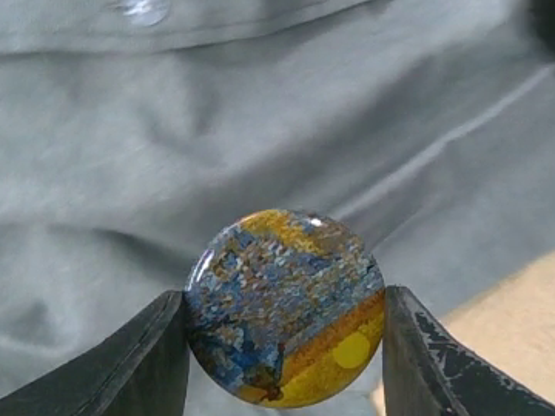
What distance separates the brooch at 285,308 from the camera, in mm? 137 millimetres.
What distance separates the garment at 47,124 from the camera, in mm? 200 millimetres.
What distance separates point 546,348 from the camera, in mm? 236 millimetres.
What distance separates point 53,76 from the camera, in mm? 197 millimetres.
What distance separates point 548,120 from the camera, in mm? 231 millimetres.
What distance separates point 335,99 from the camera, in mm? 207 millimetres.
